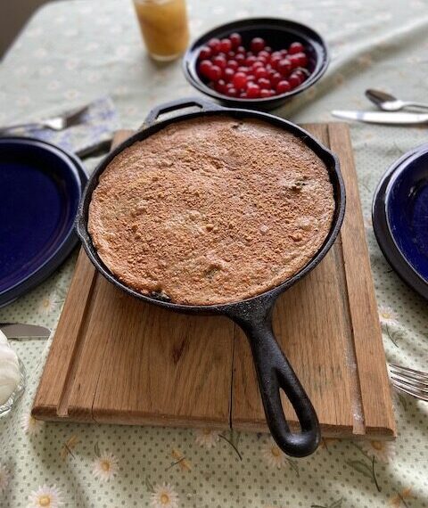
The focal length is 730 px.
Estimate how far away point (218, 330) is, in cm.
79.6
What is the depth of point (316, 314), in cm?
79.7
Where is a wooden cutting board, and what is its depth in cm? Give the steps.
Location: (217, 353)
Endpoints: (40, 382), (377, 318)
Span in the image = sqrt((377 - 40)^2 + (382 - 318)^2) = 343 px
True span ≈ 36.6 cm
Depth = focal length * true span / span in the image = 730 * 36.6 / 343 = 77.9 cm
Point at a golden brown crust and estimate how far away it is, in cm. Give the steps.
Location: (211, 210)
Endpoints: (88, 228), (331, 192)
Span in the image = sqrt((331 - 88)^2 + (228 - 192)^2) = 246 px
True span ≈ 27.9 cm
Depth = focal length * true span / span in the image = 730 * 27.9 / 246 = 82.8 cm
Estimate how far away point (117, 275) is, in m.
0.78
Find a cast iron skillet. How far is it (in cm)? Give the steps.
Location: (252, 306)
Endpoints: (172, 102), (308, 453)
Span in the image = sqrt((308 - 172)^2 + (453 - 102)^2) = 376 px
True span ≈ 35.6 cm
Depth = focal length * true span / span in the image = 730 * 35.6 / 376 = 69.1 cm
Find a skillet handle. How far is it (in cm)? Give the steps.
Location: (277, 381)
Endpoints: (251, 315), (306, 454)
Span in the image = sqrt((306 - 251)^2 + (454 - 315)^2) = 149 px
True span ≈ 13.8 cm
Depth = focal length * true span / span in the image = 730 * 13.8 / 149 = 67.6 cm
